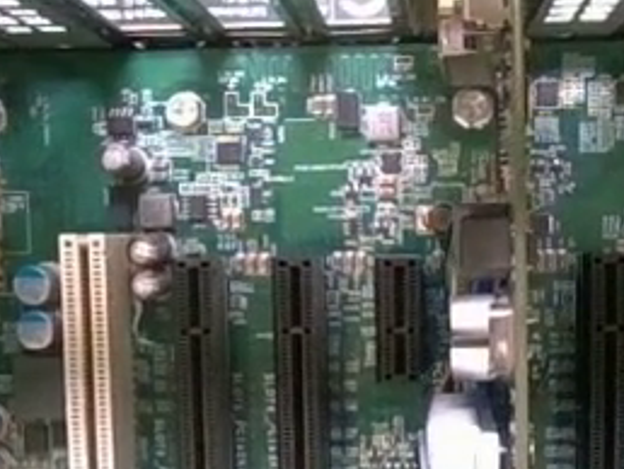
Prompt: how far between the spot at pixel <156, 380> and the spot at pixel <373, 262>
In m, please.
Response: roughly 0.050 m

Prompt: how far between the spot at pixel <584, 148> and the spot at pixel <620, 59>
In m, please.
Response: roughly 0.019 m

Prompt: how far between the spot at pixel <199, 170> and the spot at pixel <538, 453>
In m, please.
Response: roughly 0.090 m

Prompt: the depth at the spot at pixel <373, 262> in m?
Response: roughly 0.193 m

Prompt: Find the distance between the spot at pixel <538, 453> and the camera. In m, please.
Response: roughly 0.189 m

